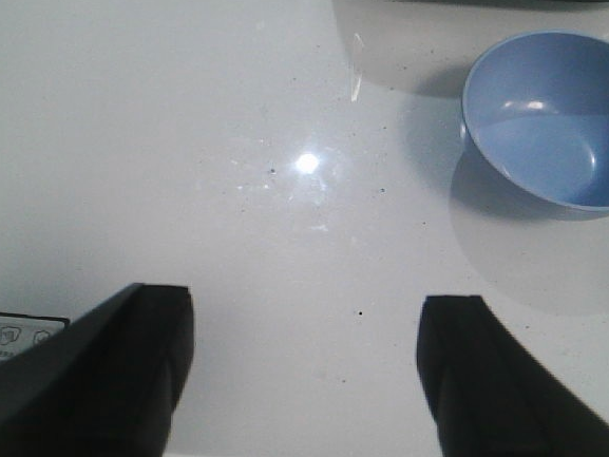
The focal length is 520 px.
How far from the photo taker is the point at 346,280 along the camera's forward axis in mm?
325

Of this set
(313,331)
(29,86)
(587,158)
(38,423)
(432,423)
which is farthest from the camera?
(29,86)

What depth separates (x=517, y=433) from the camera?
74 mm

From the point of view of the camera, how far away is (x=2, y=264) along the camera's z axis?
1.086 ft

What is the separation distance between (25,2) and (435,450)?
0.45m

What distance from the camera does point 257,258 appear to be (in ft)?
1.09

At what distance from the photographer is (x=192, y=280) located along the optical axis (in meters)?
0.33

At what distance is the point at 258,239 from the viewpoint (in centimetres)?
33.7

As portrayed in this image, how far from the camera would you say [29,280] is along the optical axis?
1.072ft

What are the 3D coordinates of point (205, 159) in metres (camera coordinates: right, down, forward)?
(-0.070, -0.048, 0.362)

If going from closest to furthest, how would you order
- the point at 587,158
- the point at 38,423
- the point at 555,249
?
the point at 38,423, the point at 555,249, the point at 587,158

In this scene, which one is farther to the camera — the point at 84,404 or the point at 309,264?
the point at 309,264

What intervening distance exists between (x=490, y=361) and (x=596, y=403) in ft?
0.84

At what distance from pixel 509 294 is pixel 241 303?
0.17m

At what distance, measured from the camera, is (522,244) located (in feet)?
1.10

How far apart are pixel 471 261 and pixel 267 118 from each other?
0.570ft

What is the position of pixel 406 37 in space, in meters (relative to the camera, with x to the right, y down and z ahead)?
(0.082, -0.153, 0.409)

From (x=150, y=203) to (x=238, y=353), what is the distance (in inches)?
4.62

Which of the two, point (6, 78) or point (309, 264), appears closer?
point (309, 264)

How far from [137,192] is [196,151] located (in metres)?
0.05

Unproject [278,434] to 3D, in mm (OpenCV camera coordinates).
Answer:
(-14, 112, 290)

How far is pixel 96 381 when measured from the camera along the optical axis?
8.4 centimetres
